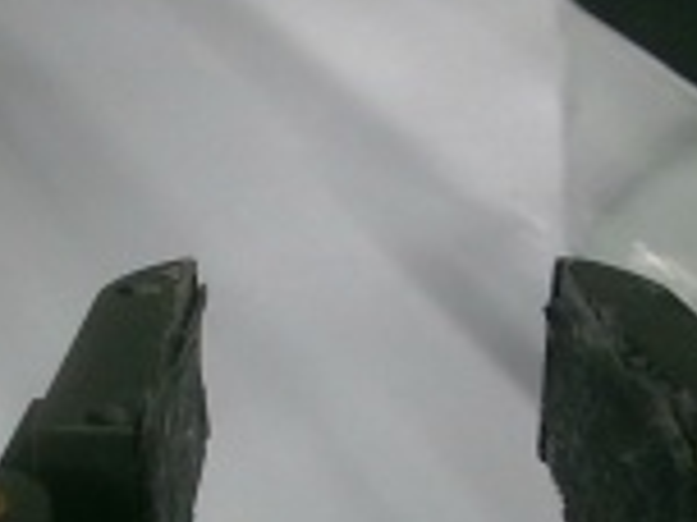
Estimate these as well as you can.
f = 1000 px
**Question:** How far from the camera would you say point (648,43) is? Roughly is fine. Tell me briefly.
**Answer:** Somewhere near 5 in.

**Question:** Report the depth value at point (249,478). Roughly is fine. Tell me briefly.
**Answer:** About 7 in from the camera.

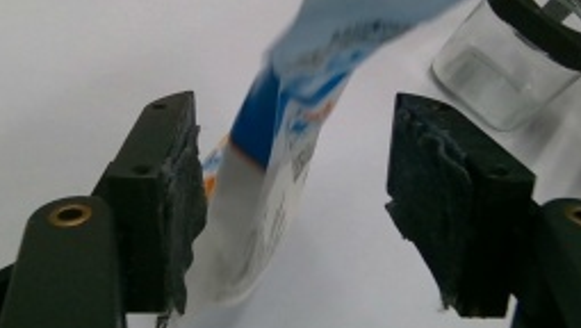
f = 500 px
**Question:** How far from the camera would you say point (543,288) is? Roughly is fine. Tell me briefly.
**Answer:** Somewhere near 3 in.

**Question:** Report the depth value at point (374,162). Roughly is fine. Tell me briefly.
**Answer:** About 12 in from the camera.

